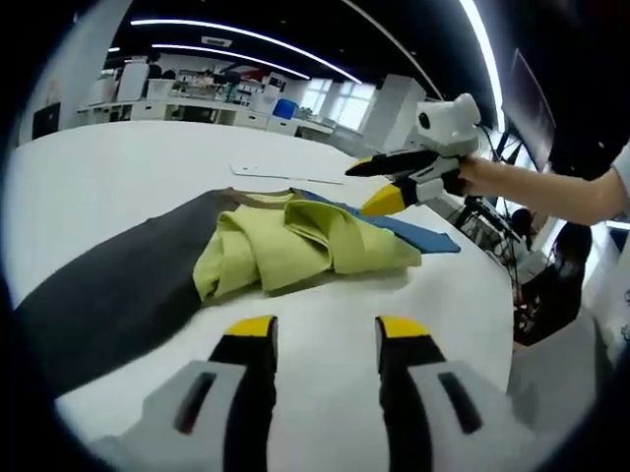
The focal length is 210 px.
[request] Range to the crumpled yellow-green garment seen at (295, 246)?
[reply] Its depth is about 0.200 metres.
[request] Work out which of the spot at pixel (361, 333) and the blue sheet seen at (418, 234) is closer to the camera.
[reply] It looks like the spot at pixel (361, 333) is nearer.
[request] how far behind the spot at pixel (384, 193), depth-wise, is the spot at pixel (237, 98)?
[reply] That's about 4.246 metres.
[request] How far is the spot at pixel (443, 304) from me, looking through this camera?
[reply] About 0.261 metres.
